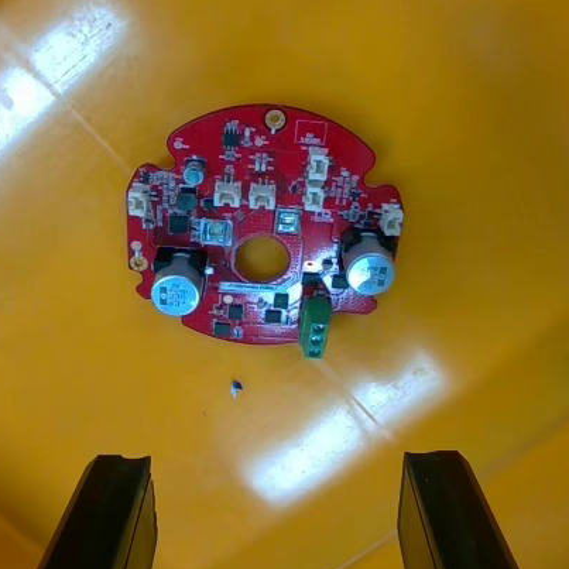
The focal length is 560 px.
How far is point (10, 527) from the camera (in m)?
0.232
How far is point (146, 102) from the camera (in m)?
0.182
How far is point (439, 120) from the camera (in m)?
0.186
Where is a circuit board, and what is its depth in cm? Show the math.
Pixel: (263, 225)
Edge pixels: (126, 198), (395, 251)
Size in pixels = √((395 - 126)² + (251 - 198)²) = 274 px
Real size ≈ 8.7 cm
Depth = focal length · real size / size in pixels = 560 · 8.7 / 274 = 17.8 cm
